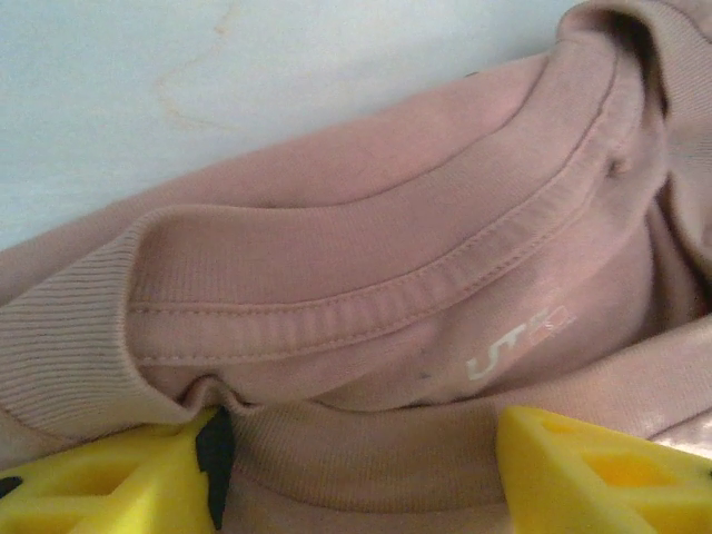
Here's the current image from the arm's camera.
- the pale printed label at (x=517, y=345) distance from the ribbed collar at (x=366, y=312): 3.9cm
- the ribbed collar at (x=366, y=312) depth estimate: 8.8cm
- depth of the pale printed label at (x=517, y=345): 10.1cm
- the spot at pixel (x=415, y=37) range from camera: 12.6cm
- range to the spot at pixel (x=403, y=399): 9.3cm
